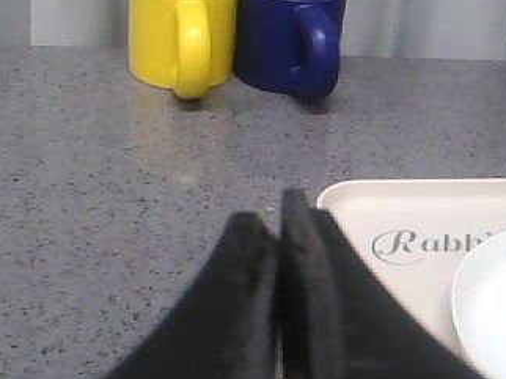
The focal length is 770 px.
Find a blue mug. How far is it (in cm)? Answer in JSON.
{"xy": [291, 11], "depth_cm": 59.0}
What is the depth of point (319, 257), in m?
0.098
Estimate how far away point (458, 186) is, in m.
0.492
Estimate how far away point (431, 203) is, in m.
0.484
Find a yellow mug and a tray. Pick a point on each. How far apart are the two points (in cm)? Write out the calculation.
Yellow mug: pixel (183, 3), depth ~ 57.6 cm
Tray: pixel (412, 230), depth ~ 45.7 cm
Difference in the image plane ~ 21.0 cm
Depth difference = 57.6 - 45.7 = 11.9 cm
Straight-line distance = sqrt(difference in the image plane**2 + depth difference**2) = sqrt(21.0**2 + 11.9**2) = 24.1 cm
